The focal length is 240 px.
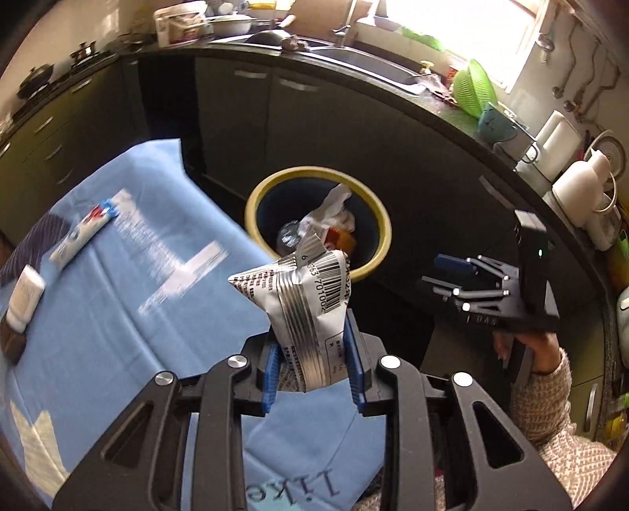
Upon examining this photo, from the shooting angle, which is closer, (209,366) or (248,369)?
(248,369)

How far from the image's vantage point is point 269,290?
0.096 meters

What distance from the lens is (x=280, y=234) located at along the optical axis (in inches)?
16.55

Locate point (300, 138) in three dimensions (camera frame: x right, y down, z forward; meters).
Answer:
(-0.036, -0.375, 0.695)

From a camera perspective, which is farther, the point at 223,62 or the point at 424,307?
the point at 424,307

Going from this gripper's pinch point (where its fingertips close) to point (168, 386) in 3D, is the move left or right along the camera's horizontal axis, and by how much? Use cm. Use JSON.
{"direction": "left", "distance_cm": 4.6}

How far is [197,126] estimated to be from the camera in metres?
0.902

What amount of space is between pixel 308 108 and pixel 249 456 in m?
0.749

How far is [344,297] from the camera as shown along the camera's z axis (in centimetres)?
10.1

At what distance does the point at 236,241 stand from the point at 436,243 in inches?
25.27

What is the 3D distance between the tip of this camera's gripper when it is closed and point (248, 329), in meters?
0.115

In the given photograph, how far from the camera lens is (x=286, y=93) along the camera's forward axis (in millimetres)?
588

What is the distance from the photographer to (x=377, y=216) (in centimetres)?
40.6

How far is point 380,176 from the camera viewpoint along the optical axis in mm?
645

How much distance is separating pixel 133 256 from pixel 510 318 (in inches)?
15.99

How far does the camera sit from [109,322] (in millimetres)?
187

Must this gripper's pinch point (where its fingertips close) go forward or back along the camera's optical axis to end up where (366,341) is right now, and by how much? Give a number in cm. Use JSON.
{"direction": "back", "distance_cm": 3.7}

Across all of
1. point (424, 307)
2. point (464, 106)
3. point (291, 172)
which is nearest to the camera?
point (291, 172)

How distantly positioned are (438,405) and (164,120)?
150.7 centimetres

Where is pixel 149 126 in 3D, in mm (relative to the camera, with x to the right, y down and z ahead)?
(-1041, -841, 1119)

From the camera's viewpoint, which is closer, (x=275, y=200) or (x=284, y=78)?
(x=275, y=200)

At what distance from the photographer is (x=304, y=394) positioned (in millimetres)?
198

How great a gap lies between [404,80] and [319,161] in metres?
0.498

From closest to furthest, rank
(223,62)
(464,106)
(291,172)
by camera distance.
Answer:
(291,172)
(464,106)
(223,62)

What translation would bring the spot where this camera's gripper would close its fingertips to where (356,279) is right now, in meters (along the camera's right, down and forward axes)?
(0.060, -0.005, 0.192)

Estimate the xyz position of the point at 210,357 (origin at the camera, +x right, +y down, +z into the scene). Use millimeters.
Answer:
(-96, 94, 199)

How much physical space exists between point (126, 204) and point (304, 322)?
0.323 m
